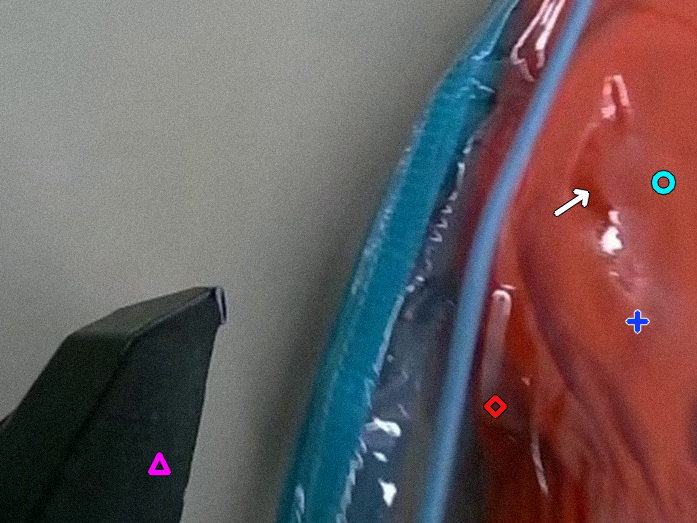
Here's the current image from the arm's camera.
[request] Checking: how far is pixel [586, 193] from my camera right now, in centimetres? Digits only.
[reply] 12.2
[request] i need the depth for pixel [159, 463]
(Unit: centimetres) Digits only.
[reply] 8.1
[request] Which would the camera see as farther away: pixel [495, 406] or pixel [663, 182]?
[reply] pixel [663, 182]
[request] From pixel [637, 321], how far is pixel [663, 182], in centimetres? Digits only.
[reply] 2.9
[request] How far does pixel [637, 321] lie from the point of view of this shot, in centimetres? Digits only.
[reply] 11.8
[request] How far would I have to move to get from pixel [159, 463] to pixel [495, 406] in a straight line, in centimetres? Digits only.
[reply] 4.8
